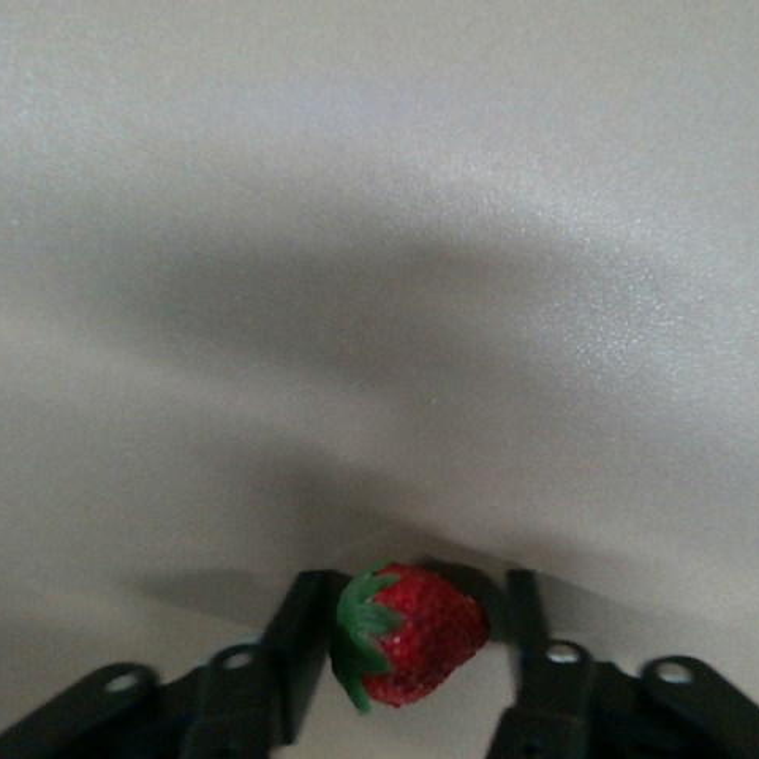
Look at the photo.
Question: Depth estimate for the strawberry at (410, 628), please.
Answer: It's roughly 0.128 m from the lens.

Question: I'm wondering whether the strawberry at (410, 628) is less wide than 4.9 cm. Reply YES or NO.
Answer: YES

